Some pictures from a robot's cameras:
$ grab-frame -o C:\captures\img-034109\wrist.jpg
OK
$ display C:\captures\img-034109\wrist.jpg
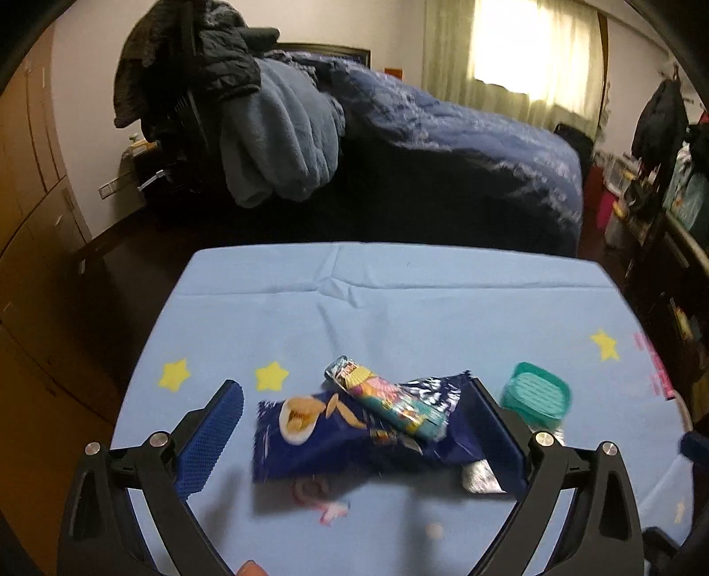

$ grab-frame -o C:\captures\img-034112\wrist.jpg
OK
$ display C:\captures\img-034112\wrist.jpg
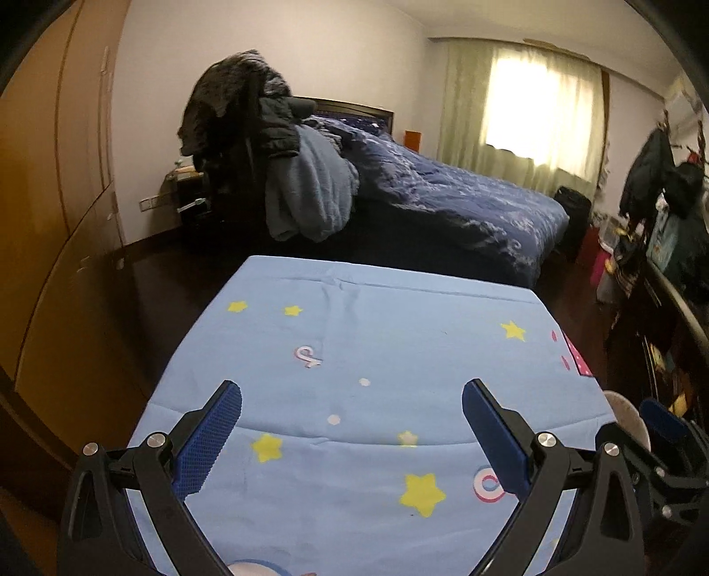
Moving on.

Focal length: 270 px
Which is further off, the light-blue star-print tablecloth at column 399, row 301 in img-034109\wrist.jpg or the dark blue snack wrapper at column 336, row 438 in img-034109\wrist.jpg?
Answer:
the light-blue star-print tablecloth
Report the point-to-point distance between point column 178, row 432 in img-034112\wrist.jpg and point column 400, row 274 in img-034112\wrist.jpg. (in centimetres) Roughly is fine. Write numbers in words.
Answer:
forty-three centimetres
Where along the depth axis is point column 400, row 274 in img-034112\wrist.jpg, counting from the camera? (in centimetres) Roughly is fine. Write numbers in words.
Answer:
forty-six centimetres
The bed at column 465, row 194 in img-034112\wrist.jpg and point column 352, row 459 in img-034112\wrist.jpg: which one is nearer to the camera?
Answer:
point column 352, row 459 in img-034112\wrist.jpg
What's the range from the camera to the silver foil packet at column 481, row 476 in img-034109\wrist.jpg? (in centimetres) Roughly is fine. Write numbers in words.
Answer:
twelve centimetres
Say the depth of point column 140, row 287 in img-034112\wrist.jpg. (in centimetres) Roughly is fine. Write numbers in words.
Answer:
one hundred twenty centimetres
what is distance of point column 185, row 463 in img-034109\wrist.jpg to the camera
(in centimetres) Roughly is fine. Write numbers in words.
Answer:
six centimetres
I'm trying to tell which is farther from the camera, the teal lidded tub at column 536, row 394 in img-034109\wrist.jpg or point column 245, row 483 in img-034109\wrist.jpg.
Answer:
the teal lidded tub at column 536, row 394 in img-034109\wrist.jpg
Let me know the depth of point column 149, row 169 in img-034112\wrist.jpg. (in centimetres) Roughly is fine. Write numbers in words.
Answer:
one hundred thirty-six centimetres
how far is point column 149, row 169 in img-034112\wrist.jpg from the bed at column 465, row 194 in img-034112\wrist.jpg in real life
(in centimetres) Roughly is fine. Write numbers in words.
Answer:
one hundred ninety-nine centimetres
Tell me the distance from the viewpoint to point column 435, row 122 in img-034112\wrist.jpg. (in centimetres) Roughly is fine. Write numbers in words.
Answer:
two hundred eighty-nine centimetres
